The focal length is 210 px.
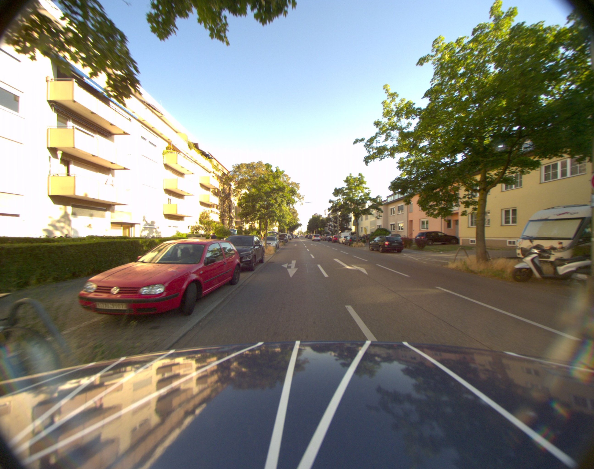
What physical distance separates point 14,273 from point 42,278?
70 cm

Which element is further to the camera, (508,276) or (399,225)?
(399,225)

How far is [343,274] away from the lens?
27.9 feet

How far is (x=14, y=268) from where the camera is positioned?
16.7 feet

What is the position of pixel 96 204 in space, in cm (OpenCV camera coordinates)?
(-1436, -228, 1483)

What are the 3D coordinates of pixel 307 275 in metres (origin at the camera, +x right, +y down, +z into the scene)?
(0.36, 1.56, 8.43)

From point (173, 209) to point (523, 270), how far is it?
25.9 m

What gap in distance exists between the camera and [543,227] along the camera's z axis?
10.0 meters

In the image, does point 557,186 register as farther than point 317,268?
Yes

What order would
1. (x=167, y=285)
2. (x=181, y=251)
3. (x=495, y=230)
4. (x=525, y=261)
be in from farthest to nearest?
(x=495, y=230), (x=525, y=261), (x=181, y=251), (x=167, y=285)

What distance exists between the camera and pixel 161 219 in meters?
22.1

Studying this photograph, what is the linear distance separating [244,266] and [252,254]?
0.78 metres

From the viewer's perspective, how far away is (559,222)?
9.37 metres

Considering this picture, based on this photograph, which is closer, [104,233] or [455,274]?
[455,274]

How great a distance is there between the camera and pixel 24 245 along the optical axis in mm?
6818

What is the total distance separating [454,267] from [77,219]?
22.1 m

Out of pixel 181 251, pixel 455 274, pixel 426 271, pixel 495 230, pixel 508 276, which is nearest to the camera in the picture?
pixel 181 251

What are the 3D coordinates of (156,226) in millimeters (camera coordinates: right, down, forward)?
(-14541, -1060, 21348)

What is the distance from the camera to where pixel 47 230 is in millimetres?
11931

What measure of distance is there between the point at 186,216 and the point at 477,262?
1065 inches

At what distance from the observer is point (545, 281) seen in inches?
246

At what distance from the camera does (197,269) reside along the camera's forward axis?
4505 mm

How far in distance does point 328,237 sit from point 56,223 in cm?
4689
